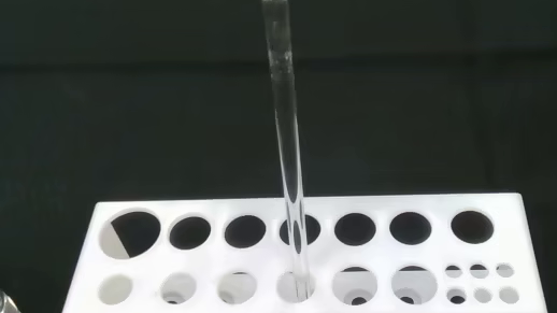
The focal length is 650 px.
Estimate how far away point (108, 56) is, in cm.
56.6
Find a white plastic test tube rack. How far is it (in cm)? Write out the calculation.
Location: (451, 255)
Endpoints: (67, 296), (543, 296)
Size in pixels = 543 − 67 = 476 px
Actual size ≈ 22.6 cm
Depth = focal length × actual size ÷ size in pixels = 650 × 22.6 ÷ 476 = 30.9 cm
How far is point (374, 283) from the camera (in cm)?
40.7
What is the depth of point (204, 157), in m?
0.488
